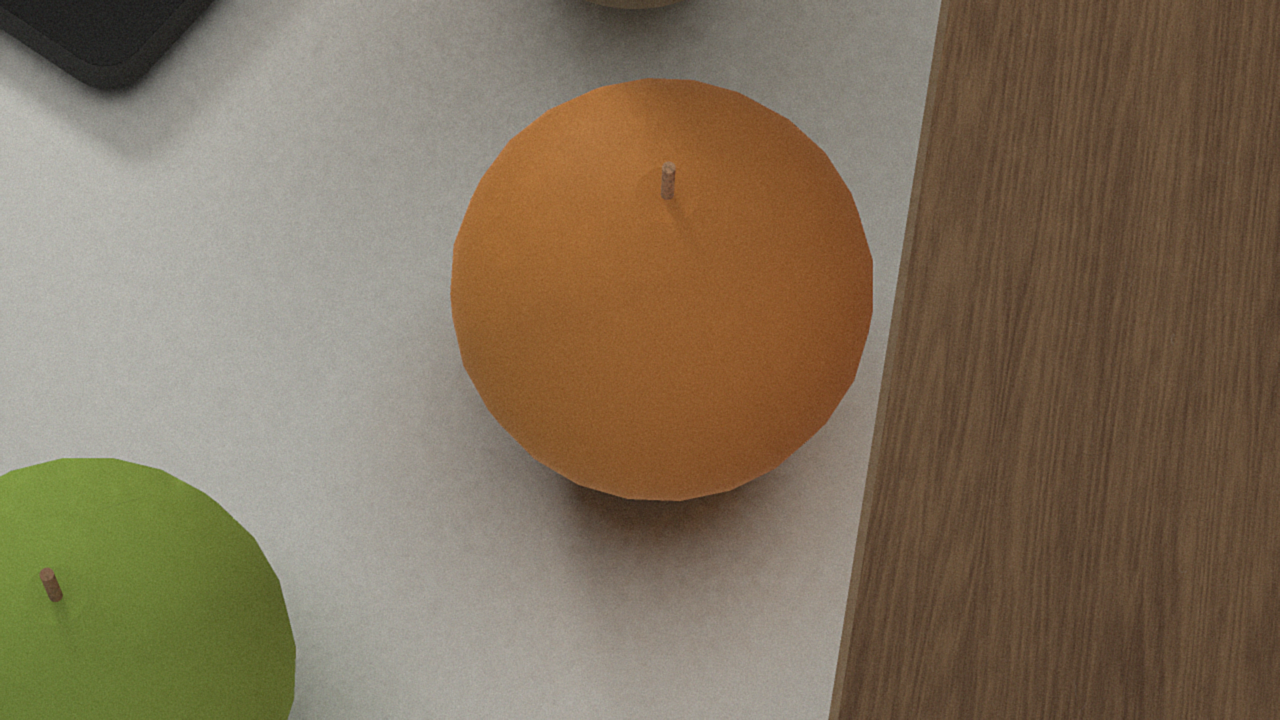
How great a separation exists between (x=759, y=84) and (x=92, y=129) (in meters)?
0.147

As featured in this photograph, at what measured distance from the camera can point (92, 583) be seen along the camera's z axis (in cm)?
52.8

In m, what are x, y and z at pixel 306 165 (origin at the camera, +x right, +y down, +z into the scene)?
(-0.073, -0.042, 0.649)

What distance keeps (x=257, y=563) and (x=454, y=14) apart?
0.541 feet

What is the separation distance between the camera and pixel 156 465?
617mm

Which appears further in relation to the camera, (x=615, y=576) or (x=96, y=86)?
(x=96, y=86)

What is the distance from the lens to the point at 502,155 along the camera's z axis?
585mm

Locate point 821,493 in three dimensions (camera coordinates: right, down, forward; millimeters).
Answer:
(38, 28, 617)

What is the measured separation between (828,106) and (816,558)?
10.8 centimetres

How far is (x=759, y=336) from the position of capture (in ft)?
1.828

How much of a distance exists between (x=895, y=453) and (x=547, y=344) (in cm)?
93.1

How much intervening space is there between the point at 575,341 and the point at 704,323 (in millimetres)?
25

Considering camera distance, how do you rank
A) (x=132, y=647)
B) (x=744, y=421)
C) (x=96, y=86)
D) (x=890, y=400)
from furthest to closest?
(x=890, y=400)
(x=96, y=86)
(x=744, y=421)
(x=132, y=647)

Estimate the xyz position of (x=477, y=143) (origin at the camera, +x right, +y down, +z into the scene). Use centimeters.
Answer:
(-3.6, -4.7, 65.2)

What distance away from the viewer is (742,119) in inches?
22.57

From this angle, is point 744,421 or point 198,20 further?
point 198,20

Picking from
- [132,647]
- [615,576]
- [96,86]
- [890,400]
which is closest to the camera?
[132,647]

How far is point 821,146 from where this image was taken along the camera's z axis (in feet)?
2.144

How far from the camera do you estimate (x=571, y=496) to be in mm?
616

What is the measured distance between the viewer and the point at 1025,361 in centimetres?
150.2

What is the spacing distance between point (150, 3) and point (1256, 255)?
973 mm

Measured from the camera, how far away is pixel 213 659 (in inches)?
20.97

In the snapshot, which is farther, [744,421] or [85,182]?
[85,182]
